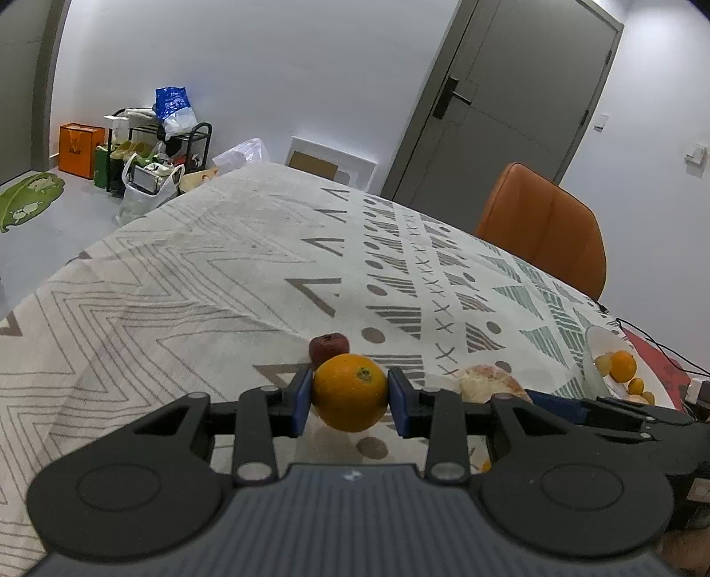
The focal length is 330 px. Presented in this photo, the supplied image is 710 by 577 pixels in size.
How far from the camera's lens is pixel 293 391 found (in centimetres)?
11.1

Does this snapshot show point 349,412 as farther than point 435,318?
No

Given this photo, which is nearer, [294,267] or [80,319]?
[80,319]

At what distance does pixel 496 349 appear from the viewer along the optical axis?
0.284 m

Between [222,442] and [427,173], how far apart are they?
1.682 metres

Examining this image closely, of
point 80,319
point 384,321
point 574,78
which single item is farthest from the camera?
point 574,78

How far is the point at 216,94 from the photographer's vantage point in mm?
1430

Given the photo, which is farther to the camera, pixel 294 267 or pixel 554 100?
pixel 554 100

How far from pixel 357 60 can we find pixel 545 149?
1.078 metres

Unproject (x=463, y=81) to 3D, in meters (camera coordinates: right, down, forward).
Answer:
(0.546, -1.059, 1.305)

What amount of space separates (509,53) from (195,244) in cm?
175.4

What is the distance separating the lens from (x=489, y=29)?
3.678ft

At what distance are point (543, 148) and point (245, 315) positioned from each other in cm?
182.4

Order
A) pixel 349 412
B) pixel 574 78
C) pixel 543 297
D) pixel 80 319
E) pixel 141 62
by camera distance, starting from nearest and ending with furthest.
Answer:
pixel 349 412
pixel 80 319
pixel 543 297
pixel 574 78
pixel 141 62

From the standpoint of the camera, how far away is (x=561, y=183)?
4.897 ft

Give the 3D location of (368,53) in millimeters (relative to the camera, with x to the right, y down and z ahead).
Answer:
(82, -1179, 1282)

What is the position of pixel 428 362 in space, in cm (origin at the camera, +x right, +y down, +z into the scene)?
(5.8, 5.0, 24.3)

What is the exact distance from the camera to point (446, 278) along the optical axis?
350 millimetres

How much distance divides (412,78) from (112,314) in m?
1.646

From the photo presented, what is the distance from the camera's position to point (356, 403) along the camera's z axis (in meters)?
0.127

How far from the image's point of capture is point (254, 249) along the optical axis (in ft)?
0.900

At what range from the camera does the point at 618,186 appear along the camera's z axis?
3.410 feet

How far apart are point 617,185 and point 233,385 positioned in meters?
1.610
